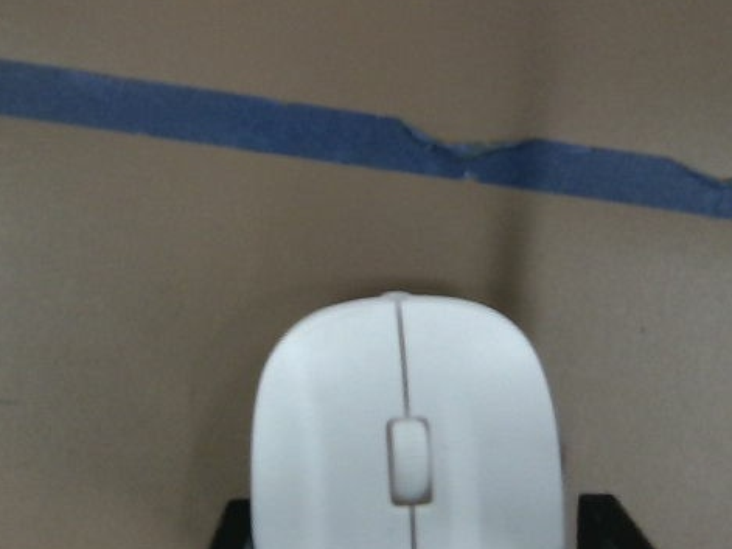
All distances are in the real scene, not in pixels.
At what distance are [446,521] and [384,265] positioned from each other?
0.047 meters

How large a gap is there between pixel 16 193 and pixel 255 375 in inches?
2.09

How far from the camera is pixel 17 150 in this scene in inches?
4.87

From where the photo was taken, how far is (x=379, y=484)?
0.128m

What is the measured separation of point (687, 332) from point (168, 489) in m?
0.105

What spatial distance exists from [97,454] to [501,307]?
0.082 metres

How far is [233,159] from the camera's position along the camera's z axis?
126 mm

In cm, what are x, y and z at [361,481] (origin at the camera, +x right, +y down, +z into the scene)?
(-0.1, 3.7, 12.8)

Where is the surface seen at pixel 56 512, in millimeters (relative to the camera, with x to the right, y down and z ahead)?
(-60, 46, 140)

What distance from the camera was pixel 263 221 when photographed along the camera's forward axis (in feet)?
0.424

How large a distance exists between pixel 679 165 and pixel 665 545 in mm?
79

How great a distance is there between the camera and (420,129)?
12.7 cm

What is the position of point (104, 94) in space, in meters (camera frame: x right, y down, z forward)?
(-0.045, -0.031, 0.122)

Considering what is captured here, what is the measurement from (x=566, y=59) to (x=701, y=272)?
4.9cm

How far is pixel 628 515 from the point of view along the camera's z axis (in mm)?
141

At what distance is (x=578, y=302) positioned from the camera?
5.40 inches

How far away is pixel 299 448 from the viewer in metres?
0.128

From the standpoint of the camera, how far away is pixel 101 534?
0.464 feet
